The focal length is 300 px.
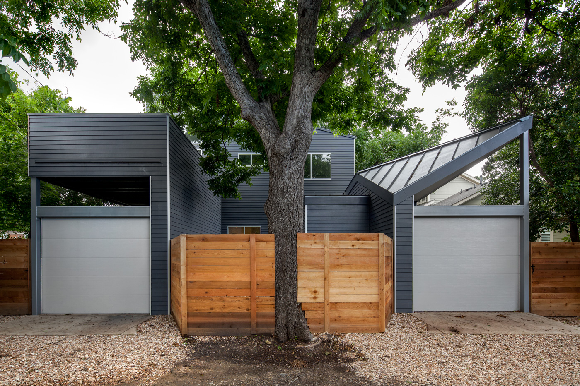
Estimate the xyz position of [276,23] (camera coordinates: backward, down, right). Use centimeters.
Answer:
(-691, -386, -32)

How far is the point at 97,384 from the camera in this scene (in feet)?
11.1

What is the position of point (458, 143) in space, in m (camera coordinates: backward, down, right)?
(-7.48, -1.23, 4.16)

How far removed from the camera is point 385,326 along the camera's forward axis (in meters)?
5.39

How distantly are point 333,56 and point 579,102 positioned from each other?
23.1 ft

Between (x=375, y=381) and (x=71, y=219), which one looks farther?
(x=71, y=219)

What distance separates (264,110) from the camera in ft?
17.6

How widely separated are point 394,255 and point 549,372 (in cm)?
297

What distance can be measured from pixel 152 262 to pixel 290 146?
3875 millimetres

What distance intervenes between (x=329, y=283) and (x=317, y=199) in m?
3.84

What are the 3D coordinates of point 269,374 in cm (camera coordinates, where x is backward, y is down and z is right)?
(-365, 219, -25)

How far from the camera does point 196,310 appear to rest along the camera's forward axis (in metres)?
4.89

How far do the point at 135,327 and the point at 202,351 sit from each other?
1848 mm

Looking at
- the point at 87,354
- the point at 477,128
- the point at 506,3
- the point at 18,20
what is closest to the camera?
the point at 87,354

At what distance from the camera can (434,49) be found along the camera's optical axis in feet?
26.2

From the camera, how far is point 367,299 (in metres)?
5.02

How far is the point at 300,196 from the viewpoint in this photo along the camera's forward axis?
16.2 feet

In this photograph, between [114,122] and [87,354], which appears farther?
[114,122]

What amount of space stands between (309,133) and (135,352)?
421cm

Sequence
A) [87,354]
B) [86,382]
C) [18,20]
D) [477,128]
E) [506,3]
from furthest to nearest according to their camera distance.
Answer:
[477,128]
[18,20]
[506,3]
[87,354]
[86,382]

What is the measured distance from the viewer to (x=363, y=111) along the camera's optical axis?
8.39 metres

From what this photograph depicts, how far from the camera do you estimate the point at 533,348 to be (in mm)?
4566

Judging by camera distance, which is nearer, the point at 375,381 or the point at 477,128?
the point at 375,381
